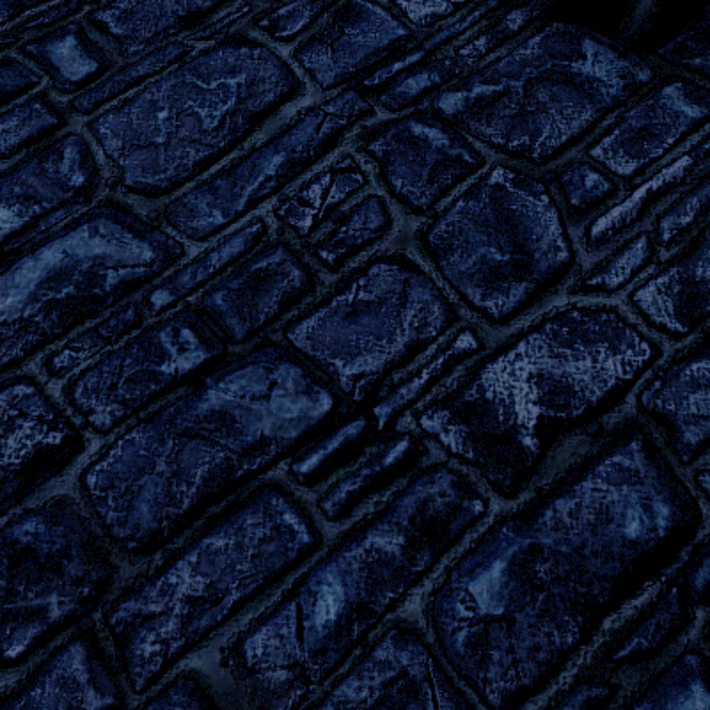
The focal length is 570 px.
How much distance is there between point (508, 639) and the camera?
1727 mm

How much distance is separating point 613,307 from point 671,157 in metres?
0.78

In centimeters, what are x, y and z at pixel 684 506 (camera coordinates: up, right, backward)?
(-50, 107, -187)

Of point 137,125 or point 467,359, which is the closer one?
point 467,359

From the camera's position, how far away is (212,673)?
66.6 inches

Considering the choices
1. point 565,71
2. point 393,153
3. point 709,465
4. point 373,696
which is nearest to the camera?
point 373,696

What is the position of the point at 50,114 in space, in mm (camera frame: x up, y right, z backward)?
(1063, -1350, -2501)

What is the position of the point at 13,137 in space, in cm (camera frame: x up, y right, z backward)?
(94, -149, -245)

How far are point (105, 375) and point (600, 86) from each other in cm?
240

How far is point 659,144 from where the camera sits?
7.95 feet

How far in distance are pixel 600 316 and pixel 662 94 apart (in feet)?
3.77

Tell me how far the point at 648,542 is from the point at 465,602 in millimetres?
623

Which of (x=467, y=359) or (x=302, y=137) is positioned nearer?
(x=467, y=359)

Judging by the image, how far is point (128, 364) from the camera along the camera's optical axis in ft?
6.76

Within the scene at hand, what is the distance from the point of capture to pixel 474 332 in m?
2.11

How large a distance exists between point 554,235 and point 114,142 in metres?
1.88

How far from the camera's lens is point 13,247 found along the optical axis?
2248mm

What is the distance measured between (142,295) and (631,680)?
2078 millimetres

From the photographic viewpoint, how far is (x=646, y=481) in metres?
1.90

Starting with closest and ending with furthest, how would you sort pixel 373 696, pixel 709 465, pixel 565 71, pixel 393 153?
1. pixel 373 696
2. pixel 709 465
3. pixel 393 153
4. pixel 565 71

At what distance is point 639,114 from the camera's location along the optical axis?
2.48 metres

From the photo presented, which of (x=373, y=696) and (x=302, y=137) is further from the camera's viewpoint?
(x=302, y=137)

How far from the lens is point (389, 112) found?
2.49m
